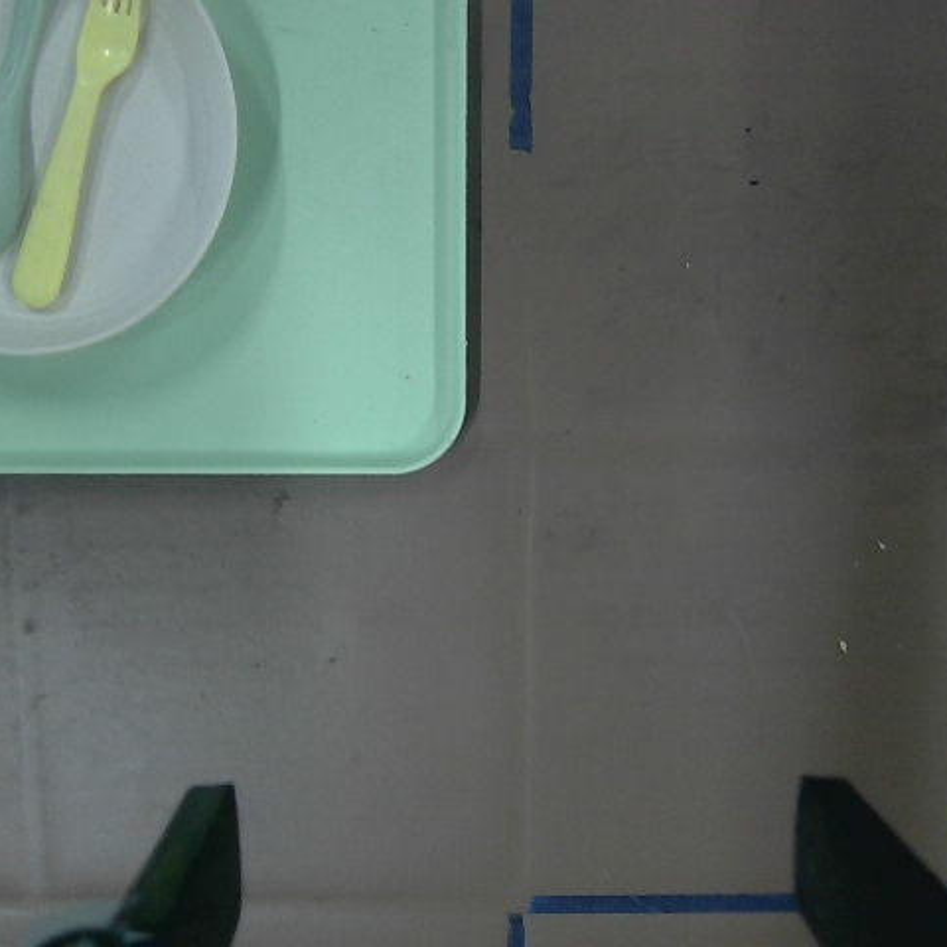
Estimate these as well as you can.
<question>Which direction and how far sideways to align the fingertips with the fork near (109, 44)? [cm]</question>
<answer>Laterally, the fork near (109, 44) lies away from the gripper tips by 16.4 centimeters to the left.</answer>
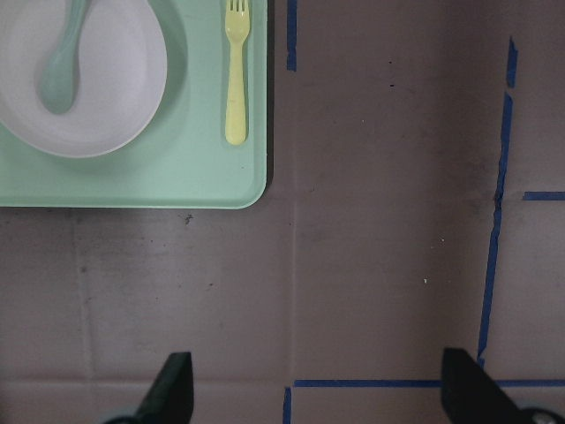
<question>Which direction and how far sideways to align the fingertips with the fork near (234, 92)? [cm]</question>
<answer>Laterally, the fork near (234, 92) lies away from the gripper tips by 6.8 centimeters to the left.</answer>
